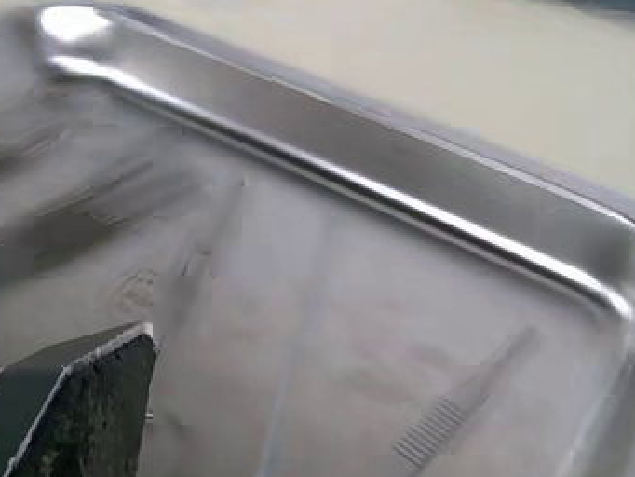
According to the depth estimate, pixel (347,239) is 25.2 centimeters from the camera.
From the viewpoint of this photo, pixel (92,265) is 23.6 centimeters away.
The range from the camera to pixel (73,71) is 31.7 centimeters.
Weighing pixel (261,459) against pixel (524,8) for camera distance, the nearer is pixel (261,459).
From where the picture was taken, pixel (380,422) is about 19.7 centimeters away.
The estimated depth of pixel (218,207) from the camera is 26.2 centimeters.
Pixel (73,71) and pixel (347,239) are 14.9 centimeters apart.
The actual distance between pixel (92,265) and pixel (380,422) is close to 10.7 centimeters.
